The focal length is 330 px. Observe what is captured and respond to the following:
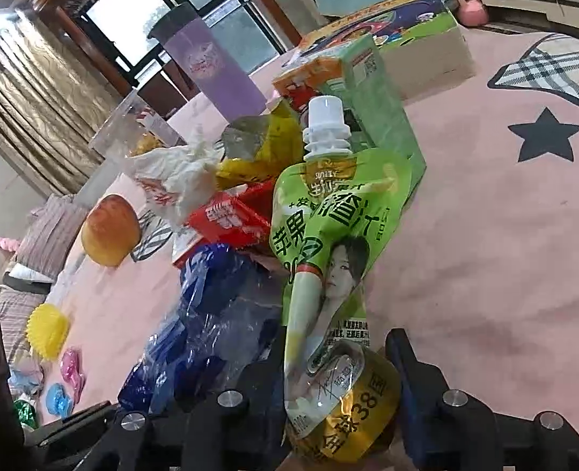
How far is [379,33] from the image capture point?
0.823 ft

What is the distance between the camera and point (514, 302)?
0.101m

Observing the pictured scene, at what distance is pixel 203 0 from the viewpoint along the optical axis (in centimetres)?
300.2

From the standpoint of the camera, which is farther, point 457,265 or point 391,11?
point 391,11

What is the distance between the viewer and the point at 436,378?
0.258 ft

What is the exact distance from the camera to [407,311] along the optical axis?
0.129 metres

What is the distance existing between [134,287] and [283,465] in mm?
270

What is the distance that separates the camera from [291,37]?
233.9 centimetres

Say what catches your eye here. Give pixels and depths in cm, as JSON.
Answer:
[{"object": "green carton", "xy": [375, 98], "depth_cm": 14.4}]

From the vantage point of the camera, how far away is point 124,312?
0.310 metres

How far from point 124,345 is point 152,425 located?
0.237 meters

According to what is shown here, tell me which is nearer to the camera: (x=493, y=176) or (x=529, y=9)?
(x=493, y=176)

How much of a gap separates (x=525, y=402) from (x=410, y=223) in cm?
10.3

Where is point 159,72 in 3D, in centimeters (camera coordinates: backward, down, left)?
(-338.0, -191.6, 160.1)

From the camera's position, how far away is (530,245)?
109mm

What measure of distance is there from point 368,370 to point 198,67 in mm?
414

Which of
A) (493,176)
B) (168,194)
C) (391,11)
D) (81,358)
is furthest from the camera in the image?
(81,358)

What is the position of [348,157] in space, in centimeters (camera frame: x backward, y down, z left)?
(-11.8, -2.9, -2.1)
